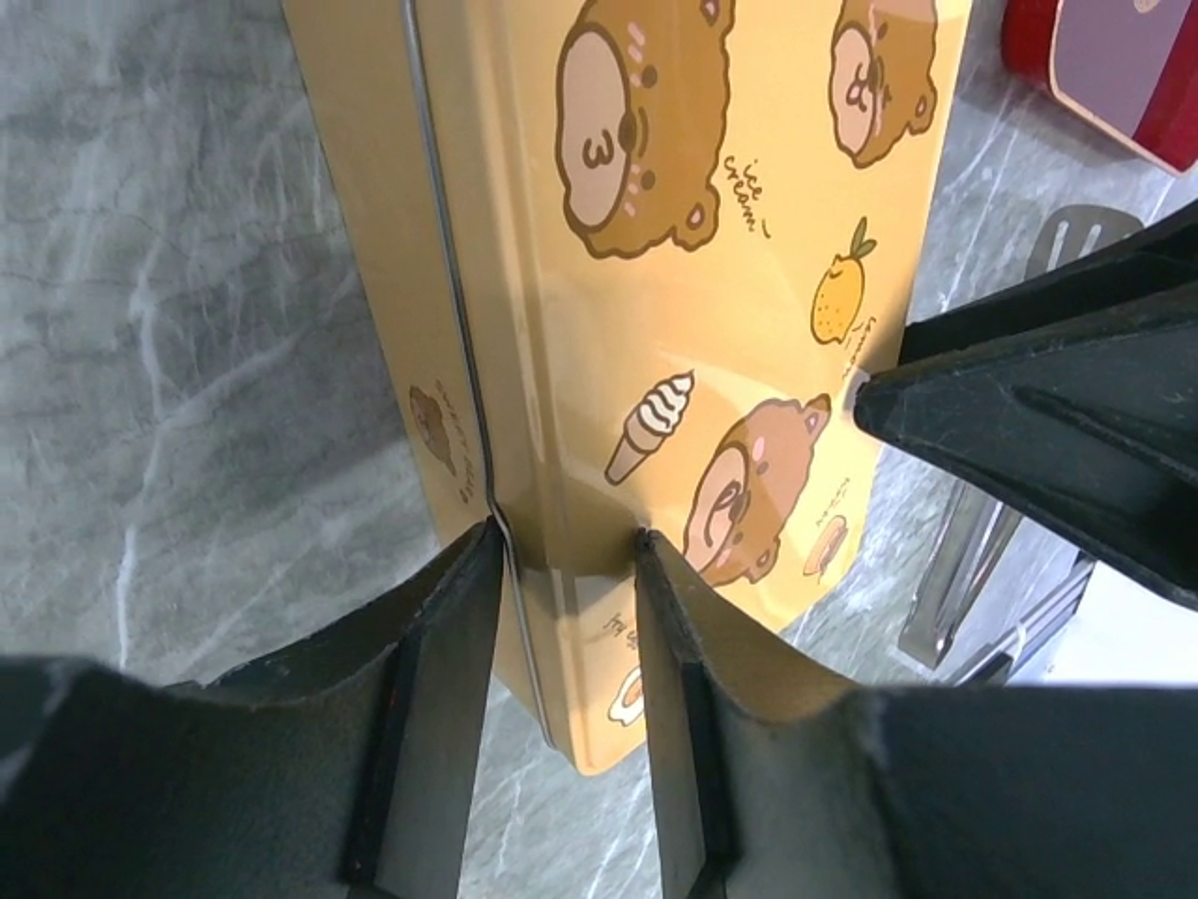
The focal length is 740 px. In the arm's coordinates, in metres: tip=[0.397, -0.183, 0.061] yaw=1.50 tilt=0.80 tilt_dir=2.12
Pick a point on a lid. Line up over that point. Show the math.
Lid: pixel (674, 281)
Going straight down, the gripper lands at: (567, 541)
Gap right in the picture ≈ 0.012 m
Gap up in the picture ≈ 0.054 m
Picture right, in the arm's axes = (cos(yaw), sin(yaw)) = (cos(1.50), sin(1.50)) = (0.071, 0.997)
Picture up, in the arm's axes = (-sin(yaw), cos(yaw)) = (-0.997, 0.071)
Move = gap right × picture right + gap up × picture up = 0.012 × (0.071, 0.997) + 0.054 × (-0.997, 0.071) = (-0.053, 0.016) m
New position = tip + move = (0.397, -0.183) + (-0.053, 0.016) = (0.344, -0.167) m
Distance to move = √((-0.053)² + 0.016²) = 0.055 m
Lined up to begin with (within 0.02 m)? 0.055 ≥ 0.02, so no
